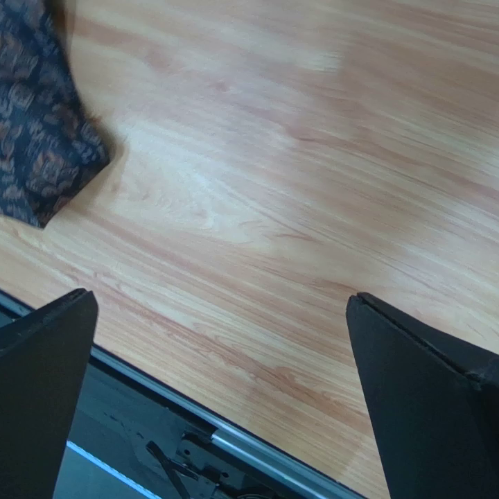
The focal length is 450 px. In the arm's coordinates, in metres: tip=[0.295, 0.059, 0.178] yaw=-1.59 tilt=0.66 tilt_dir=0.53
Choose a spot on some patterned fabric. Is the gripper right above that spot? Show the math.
Patterned fabric: at (18, 167)
Where the gripper would land: (316, 197)
Offset right in the picture ≈ -0.238 m
Offset up in the picture ≈ 0.011 m
Picture right, in the arm's axes = (cos(yaw), sin(yaw)) = (cos(-1.59), sin(-1.59)) = (-0.019, -1.000)
Picture up, in the arm's axes = (-sin(yaw), cos(yaw)) = (1.000, -0.019)
Move = offset right · picture right + offset up · picture up = -0.238 · (-0.019, -1.000) + 0.011 · (1.000, -0.019) = (0.016, 0.238) m
Target = tip + move = (0.295, 0.059) + (0.016, 0.238) = (0.311, 0.297) m
Distance to move = √(0.016² + 0.238²) = 0.239 m
Lined up (within 0.02 m)? 0.239 ≥ 0.02, so no
